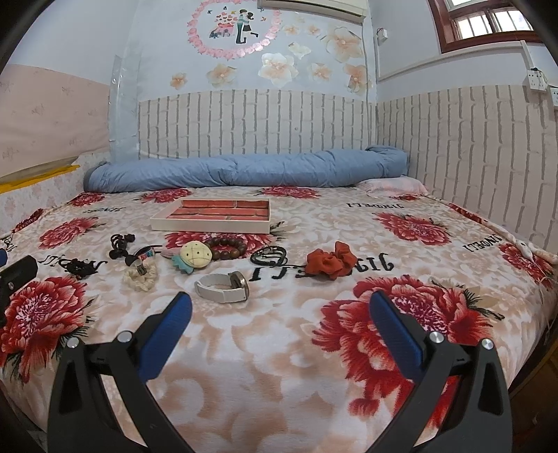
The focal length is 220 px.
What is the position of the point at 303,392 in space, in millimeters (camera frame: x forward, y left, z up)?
(158, -22, -153)

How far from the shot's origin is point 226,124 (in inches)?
52.87

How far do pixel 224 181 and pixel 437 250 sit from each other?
0.98 metres

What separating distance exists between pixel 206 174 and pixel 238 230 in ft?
2.10

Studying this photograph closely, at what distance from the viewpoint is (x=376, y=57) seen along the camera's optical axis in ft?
3.95

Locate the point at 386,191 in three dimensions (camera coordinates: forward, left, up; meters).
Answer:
(1.019, -0.562, 0.194)

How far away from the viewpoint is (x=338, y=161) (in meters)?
1.10

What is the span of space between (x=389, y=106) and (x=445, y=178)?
2.466ft

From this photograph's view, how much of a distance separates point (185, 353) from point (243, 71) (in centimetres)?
161.9

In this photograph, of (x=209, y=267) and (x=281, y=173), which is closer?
(x=209, y=267)

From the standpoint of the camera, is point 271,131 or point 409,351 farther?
point 271,131

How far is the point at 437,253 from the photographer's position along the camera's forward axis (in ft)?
1.40

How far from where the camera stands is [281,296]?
12.25 inches

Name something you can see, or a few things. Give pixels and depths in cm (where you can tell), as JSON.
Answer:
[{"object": "white watch", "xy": [223, 286]}, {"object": "tray", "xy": [209, 227], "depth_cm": 52.6}]

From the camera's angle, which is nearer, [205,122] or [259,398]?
[259,398]

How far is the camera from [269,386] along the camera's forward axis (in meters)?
0.16

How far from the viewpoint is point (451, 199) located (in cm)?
82.3

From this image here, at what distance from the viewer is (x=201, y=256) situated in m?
0.36
